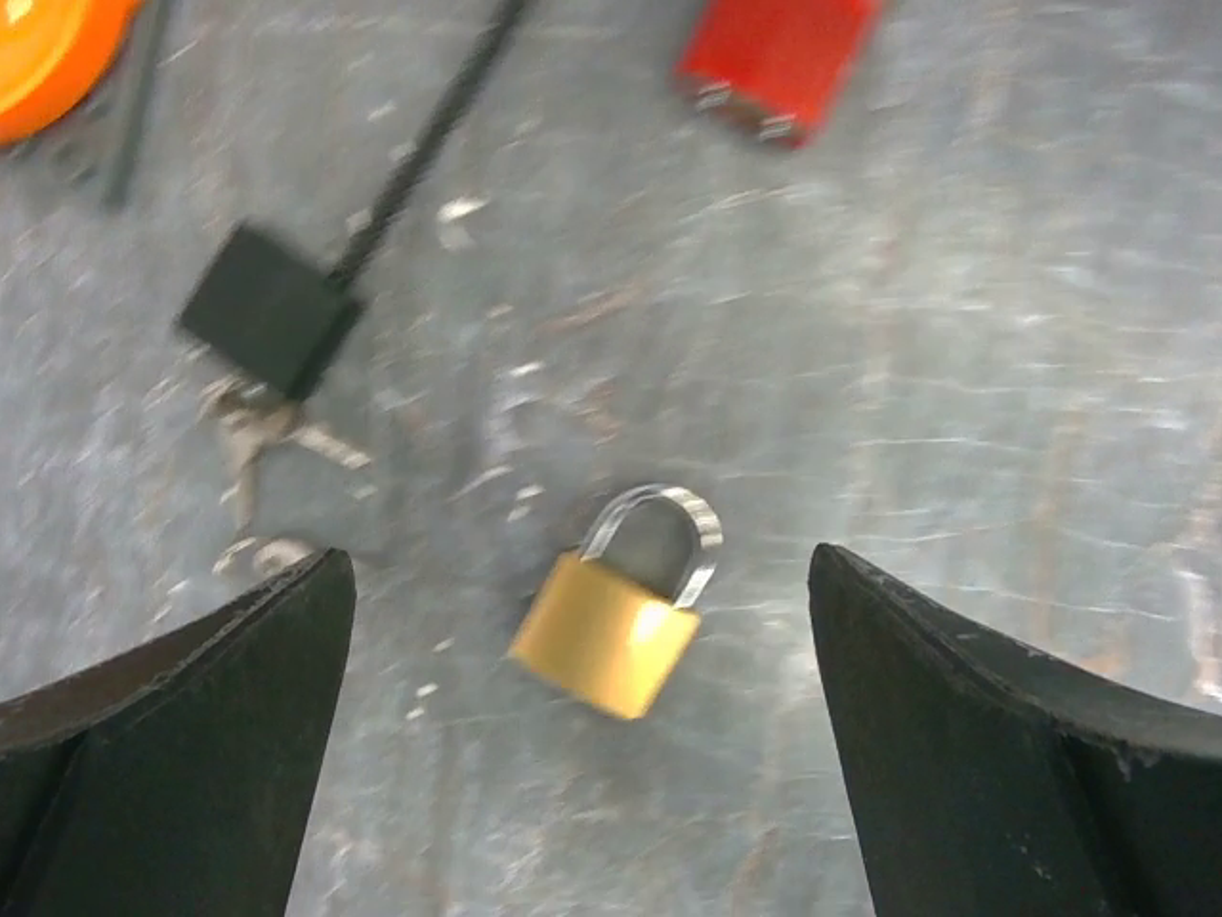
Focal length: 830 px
need width of the small brass padlock
I need it in centimeters. Digits only.
3.7
